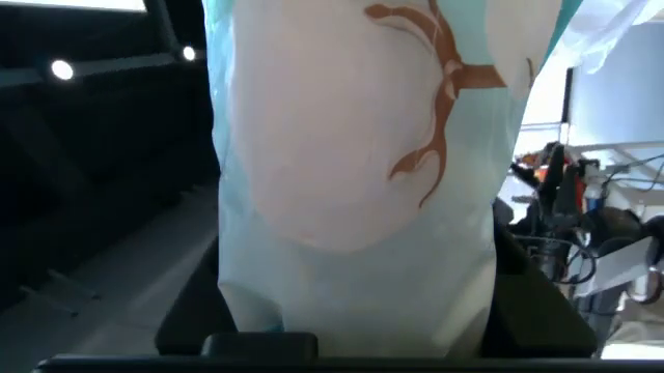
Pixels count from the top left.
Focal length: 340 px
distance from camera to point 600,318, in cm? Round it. about 54 cm
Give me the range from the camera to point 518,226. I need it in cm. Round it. about 60 cm
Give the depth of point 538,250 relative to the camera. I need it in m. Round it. about 0.56 m
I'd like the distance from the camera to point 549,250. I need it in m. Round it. about 0.55 m
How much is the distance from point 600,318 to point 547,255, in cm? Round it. about 13 cm
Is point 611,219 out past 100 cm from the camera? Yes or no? no
